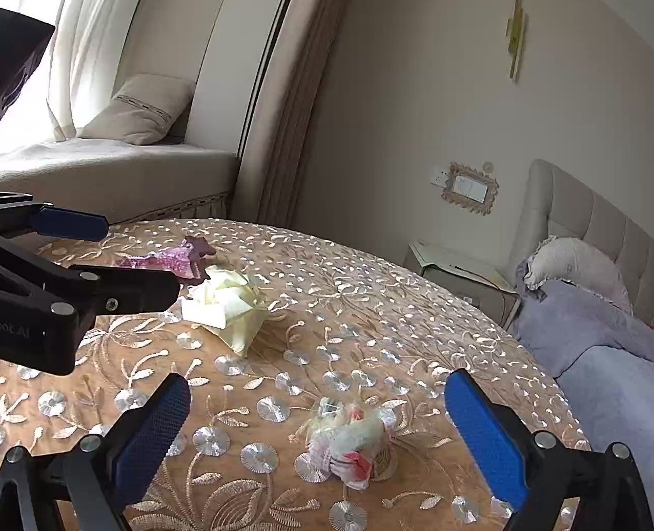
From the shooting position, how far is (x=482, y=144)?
4.300 ft

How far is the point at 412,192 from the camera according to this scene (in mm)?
1435

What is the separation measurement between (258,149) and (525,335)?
1.178 meters

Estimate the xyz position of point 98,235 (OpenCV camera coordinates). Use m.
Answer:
(-0.155, -0.023, 0.173)

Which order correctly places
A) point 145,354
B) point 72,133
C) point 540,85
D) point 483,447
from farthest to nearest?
point 540,85 > point 72,133 > point 145,354 > point 483,447

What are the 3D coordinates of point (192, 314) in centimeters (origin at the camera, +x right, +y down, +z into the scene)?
(-11.9, 4.3, 26.1)

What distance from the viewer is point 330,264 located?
21.69 inches

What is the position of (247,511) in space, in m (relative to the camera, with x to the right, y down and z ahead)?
(-0.044, 0.139, 0.134)

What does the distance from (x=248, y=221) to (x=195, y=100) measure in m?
0.544

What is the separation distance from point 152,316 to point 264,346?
11.8 centimetres

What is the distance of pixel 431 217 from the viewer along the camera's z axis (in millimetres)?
1461

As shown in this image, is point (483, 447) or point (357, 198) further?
point (357, 198)

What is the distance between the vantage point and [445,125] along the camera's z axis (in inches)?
51.59

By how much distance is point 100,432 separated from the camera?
0.470ft

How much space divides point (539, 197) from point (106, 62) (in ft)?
6.721

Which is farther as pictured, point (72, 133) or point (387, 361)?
point (72, 133)

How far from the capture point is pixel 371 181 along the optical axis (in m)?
1.437

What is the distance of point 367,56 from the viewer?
4.028 ft

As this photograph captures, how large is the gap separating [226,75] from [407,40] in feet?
2.824

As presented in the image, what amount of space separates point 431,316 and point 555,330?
774 millimetres

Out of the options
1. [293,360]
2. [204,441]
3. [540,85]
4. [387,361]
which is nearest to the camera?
[204,441]

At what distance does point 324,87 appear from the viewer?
1.294 m
